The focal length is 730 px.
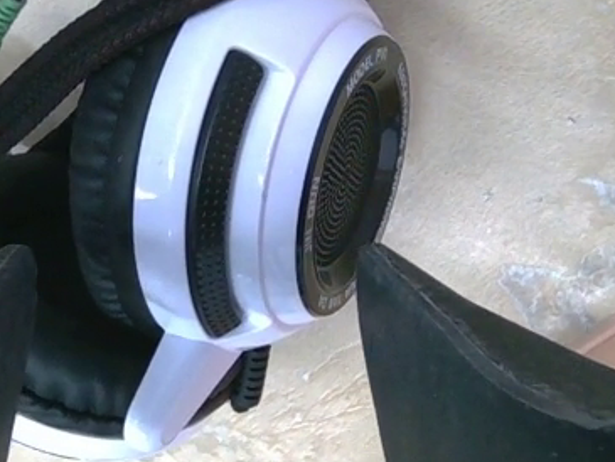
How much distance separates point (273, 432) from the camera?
0.285 meters

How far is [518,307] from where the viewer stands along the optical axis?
0.802 ft

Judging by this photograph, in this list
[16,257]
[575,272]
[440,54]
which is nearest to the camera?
[16,257]

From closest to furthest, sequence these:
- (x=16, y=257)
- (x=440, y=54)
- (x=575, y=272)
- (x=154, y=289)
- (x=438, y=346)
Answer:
(x=438, y=346) < (x=16, y=257) < (x=154, y=289) < (x=440, y=54) < (x=575, y=272)

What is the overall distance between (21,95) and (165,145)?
0.044m

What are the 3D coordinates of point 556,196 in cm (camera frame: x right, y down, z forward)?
(7.2, -1.1, 22.7)

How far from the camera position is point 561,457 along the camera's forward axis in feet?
0.231

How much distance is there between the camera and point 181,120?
0.140 metres

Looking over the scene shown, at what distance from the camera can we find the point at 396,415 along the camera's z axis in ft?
0.409

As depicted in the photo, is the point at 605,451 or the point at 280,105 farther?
the point at 280,105

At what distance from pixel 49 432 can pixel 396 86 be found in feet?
0.385

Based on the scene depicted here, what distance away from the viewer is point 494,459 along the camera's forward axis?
86 mm

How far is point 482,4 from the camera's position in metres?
0.207

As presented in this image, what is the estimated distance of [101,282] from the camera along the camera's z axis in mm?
158

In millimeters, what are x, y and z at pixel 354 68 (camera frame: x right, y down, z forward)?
(9, -33, 151)

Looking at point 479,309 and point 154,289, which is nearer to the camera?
point 479,309

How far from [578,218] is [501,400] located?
0.519 ft

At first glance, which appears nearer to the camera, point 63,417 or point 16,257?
point 16,257

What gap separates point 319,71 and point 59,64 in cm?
5.6

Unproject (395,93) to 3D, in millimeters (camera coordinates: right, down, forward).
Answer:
(20, -33, 178)

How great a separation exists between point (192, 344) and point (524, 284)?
11.9cm

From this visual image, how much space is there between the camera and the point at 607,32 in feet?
0.674

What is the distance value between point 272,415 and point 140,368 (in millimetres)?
121
